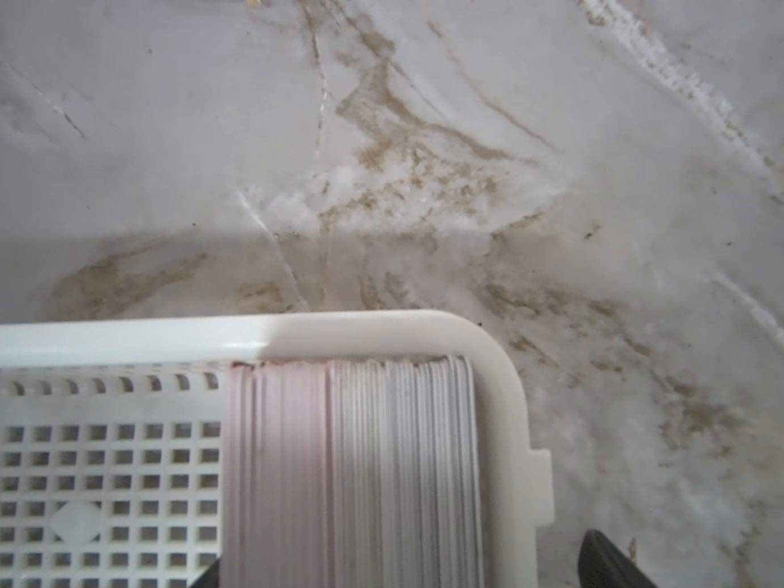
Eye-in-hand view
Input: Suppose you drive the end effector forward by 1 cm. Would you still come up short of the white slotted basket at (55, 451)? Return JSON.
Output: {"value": true}
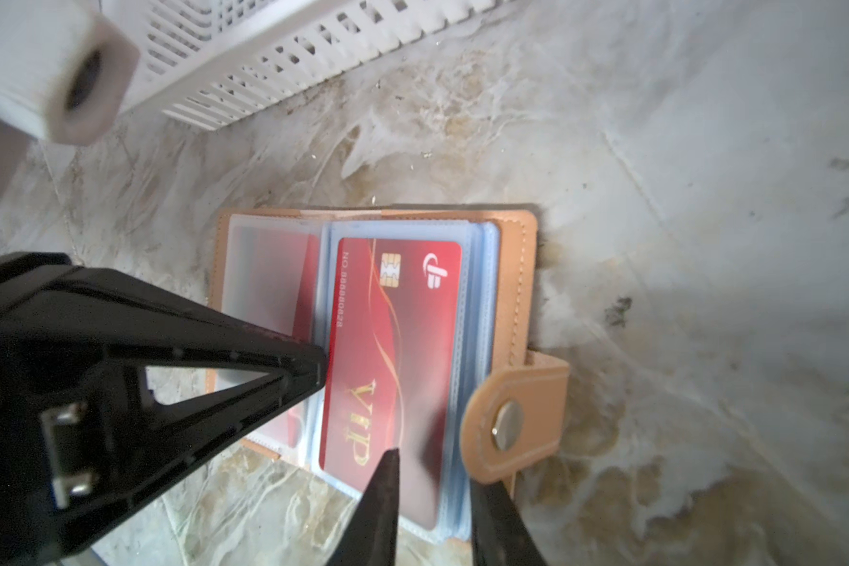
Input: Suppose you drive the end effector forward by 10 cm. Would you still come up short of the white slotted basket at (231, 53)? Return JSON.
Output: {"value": false}
